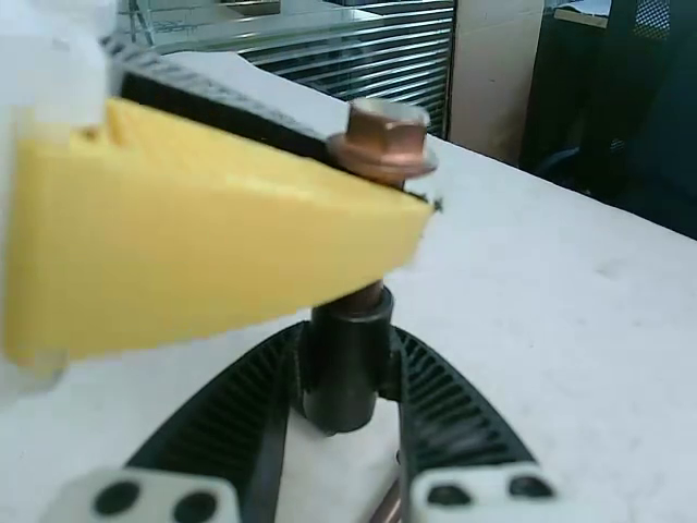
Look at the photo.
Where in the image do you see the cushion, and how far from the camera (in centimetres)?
not in view
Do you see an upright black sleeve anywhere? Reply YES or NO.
YES
